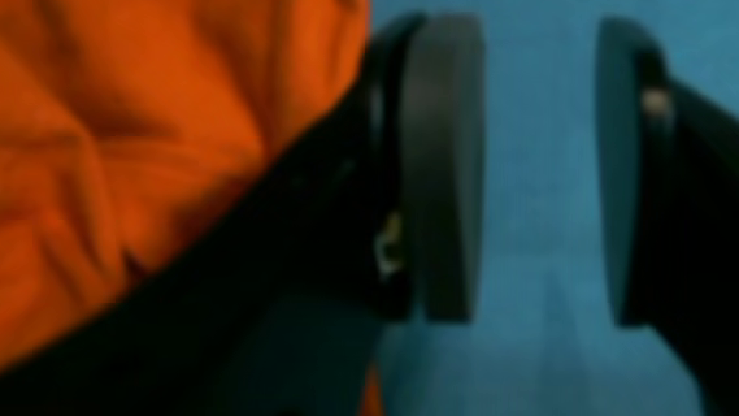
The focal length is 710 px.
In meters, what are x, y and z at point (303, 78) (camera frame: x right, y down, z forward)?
(-0.015, -0.030, 0.171)

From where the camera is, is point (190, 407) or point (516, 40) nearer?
point (190, 407)

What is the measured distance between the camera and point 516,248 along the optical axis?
0.555ft

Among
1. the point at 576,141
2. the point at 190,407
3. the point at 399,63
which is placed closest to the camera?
the point at 190,407

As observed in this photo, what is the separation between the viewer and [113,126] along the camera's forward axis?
7.12 inches

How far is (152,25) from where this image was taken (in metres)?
0.180

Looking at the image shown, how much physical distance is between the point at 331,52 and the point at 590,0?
0.064 meters

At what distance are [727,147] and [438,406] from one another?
11.3cm

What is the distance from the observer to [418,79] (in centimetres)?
8.8

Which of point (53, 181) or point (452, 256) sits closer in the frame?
point (452, 256)

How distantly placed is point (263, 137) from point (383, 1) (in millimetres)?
43

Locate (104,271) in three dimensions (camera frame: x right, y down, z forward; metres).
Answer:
(-0.056, 0.013, 0.177)

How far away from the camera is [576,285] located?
0.546 feet

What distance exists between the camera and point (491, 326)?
6.73 inches

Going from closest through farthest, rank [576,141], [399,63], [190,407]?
[190,407] → [399,63] → [576,141]

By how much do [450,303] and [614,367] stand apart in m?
0.085

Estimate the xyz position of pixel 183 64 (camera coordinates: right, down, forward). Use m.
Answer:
(-0.042, -0.035, 0.179)

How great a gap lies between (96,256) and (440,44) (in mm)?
113

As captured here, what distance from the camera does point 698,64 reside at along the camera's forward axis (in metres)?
0.158

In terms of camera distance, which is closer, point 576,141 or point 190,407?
point 190,407

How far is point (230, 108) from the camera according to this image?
7.04 inches

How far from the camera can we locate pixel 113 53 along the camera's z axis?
179 millimetres

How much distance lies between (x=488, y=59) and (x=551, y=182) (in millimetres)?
34
